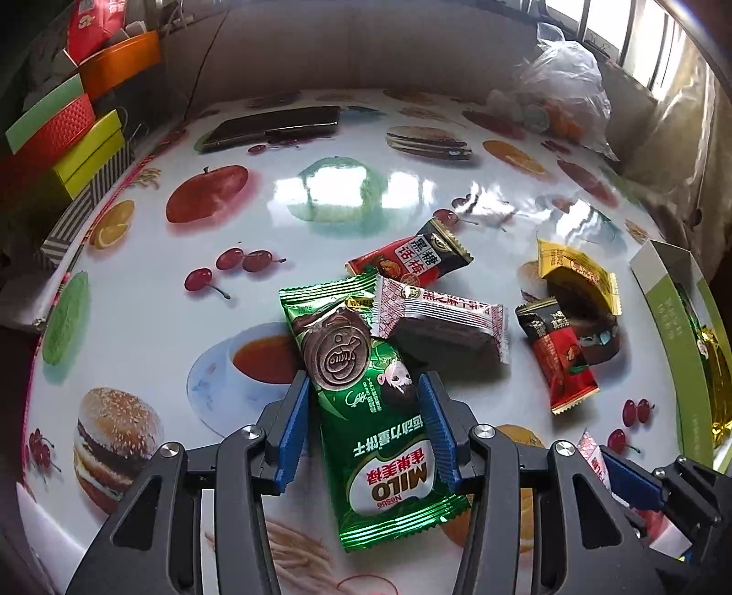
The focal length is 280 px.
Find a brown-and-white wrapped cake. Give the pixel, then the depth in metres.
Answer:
(439, 321), 0.126 metres

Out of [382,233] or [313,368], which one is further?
[382,233]

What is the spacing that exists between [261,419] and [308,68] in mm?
521

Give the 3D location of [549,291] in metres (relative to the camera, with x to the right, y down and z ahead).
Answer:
(0.124, -0.010, 0.159)

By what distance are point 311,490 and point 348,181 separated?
0.209 m

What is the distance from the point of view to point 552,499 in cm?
4.9

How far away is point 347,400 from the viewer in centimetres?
10.8

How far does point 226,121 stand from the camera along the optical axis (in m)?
0.285

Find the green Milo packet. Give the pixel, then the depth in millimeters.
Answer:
(366, 403), 108 millimeters

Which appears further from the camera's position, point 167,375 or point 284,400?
point 167,375

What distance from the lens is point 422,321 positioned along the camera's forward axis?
0.126m

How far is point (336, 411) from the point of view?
10.6 cm

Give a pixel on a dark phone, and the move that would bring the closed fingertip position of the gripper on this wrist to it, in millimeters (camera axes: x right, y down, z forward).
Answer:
(275, 126), offset (-100, -238, 128)

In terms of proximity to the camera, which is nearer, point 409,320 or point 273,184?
point 409,320

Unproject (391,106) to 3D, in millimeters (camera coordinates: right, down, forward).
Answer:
(37, -276, 314)

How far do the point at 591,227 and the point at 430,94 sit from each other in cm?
34.1

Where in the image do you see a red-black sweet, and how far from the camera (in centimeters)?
(412, 256), 15.2 centimeters

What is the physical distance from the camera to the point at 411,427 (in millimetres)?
104

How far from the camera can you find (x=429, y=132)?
26.8 centimetres

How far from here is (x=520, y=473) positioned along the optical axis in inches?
2.48
